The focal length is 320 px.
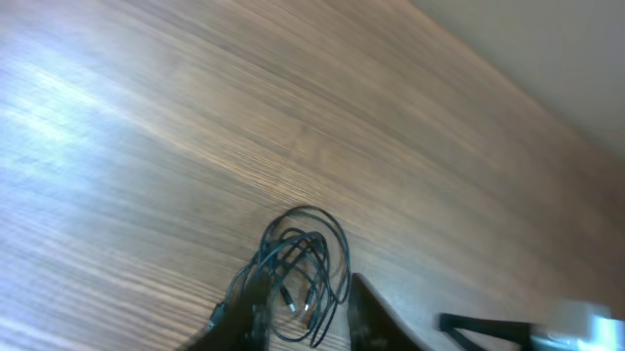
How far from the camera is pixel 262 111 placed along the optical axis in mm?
394

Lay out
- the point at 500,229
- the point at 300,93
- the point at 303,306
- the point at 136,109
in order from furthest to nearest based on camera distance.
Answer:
the point at 500,229 > the point at 300,93 > the point at 303,306 > the point at 136,109

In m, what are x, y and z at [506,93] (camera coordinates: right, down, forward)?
(0.354, -0.153, 0.576)

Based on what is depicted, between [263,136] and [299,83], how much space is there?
9.1 centimetres

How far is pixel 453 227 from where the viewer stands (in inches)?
19.08

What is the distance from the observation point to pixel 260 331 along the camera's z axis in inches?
2.83

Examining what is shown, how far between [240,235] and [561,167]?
2.038 ft

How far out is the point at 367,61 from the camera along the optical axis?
46.6 centimetres

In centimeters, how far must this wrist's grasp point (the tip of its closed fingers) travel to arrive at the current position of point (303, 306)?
31.0

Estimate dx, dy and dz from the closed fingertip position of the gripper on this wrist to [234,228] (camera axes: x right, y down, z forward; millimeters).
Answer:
(-89, 26, 266)

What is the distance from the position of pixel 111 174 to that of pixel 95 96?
84mm

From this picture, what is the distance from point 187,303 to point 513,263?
504 millimetres

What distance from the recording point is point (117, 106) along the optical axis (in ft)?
1.094

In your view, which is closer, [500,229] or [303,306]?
[303,306]

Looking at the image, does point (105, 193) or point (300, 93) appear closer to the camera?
point (105, 193)

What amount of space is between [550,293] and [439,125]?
0.361 meters

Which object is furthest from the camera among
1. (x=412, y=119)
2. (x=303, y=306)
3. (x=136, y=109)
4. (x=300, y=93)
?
(x=412, y=119)

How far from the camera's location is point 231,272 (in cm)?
35.4

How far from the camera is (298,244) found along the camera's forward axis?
1.271 feet

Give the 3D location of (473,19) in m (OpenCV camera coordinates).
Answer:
(0.263, -0.259, 0.516)

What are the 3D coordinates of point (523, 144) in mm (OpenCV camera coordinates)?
(386, -58, 576)

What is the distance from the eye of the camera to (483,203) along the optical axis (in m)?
0.516

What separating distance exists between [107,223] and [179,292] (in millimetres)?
100

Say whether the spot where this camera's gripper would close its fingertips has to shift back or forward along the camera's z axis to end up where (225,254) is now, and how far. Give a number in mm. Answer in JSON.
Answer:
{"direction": "forward", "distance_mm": 258}

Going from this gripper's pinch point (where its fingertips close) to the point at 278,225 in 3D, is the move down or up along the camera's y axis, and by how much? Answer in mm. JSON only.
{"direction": "down", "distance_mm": 26}

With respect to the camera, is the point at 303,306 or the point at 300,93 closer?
the point at 303,306

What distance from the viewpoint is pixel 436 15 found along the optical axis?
0.528m
